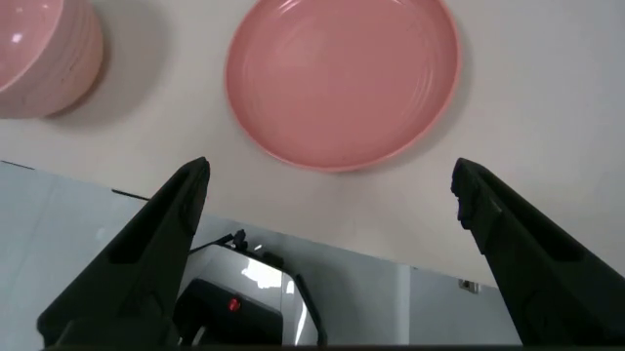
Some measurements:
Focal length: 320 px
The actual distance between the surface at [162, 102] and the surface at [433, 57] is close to 8.6 inches.
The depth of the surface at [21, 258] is 48.4 inches.
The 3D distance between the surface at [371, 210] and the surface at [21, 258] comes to 61.8 inches.
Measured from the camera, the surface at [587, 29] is 8.5 inches away.
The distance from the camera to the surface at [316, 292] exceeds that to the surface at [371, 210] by 29.1 inches.
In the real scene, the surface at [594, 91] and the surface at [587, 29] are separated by 1.8 inches, point to point.
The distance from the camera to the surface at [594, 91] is 8.1 inches.
